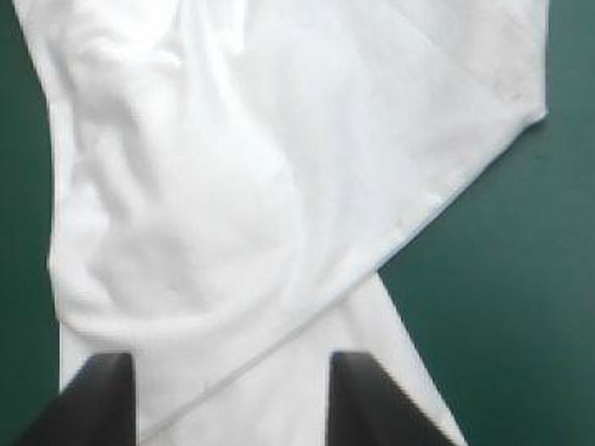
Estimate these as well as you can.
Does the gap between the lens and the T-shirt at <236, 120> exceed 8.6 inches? yes
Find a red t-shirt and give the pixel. This photo doesn't show any red t-shirt.
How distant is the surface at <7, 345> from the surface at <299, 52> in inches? 8.2 inches
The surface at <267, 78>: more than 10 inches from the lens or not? yes
